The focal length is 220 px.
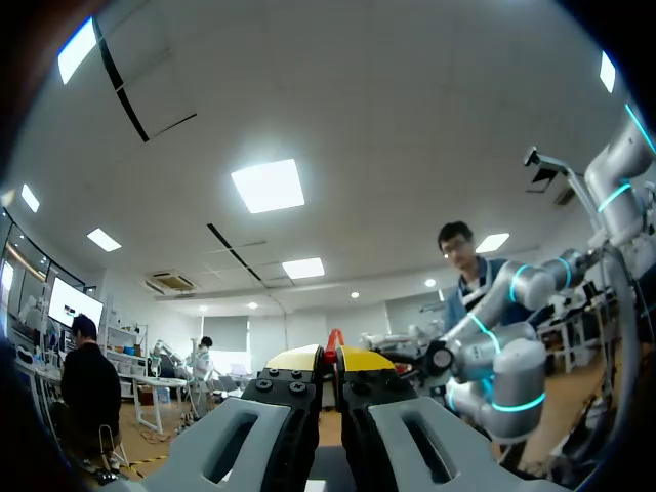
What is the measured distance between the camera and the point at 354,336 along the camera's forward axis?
5.040m

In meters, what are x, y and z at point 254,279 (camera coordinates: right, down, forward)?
(-1.397, 0.463, 3.692)

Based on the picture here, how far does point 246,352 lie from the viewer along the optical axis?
5060 millimetres

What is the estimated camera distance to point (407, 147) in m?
1.674

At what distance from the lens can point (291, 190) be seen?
1958 mm

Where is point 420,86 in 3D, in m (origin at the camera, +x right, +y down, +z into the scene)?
(0.634, -1.206, 1.127)

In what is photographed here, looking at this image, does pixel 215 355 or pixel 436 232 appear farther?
pixel 215 355

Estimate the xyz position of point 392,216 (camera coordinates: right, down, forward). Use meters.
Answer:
(0.728, -0.451, 2.586)

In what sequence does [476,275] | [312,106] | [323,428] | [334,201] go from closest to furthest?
[476,275]
[312,106]
[334,201]
[323,428]

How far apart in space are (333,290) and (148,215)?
3575 mm

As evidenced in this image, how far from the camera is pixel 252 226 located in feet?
7.863

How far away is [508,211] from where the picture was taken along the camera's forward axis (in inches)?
106.14

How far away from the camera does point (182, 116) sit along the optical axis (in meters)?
1.070

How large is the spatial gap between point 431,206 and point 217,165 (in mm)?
2397

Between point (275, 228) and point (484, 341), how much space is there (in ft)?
7.984

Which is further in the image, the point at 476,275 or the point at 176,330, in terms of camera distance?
the point at 176,330

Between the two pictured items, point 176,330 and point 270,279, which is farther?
point 176,330

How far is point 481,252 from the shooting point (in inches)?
149.85

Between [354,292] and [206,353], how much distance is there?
3226 mm

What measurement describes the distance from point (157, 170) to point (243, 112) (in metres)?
1.032

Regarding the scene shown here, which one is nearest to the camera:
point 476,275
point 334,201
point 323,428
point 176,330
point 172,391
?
point 476,275

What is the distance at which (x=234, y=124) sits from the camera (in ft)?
4.193

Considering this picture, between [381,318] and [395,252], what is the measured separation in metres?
2.416
